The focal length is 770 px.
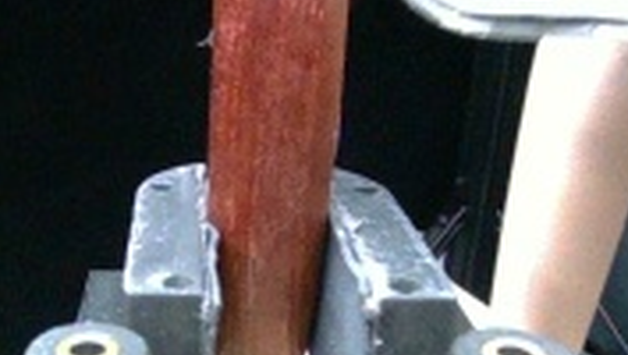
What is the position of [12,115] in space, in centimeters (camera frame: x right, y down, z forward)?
(-42.3, -8.8, 103.1)

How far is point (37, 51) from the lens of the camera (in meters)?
1.02

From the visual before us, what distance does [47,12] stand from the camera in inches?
39.57

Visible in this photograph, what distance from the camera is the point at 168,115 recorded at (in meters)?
1.18

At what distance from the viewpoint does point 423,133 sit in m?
1.52

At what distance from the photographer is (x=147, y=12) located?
1092 millimetres

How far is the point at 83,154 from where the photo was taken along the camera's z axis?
3.679 feet

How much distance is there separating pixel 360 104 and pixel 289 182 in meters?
1.33

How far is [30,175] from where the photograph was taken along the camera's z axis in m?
1.08

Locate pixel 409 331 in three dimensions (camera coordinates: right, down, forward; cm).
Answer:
(0.9, 1.5, 7.8)

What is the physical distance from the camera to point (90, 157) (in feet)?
3.71

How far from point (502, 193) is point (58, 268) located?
33.67 inches

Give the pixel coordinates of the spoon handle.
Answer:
[282,47]

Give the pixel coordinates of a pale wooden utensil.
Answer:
[580,154]

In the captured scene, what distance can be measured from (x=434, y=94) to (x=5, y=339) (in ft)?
2.89
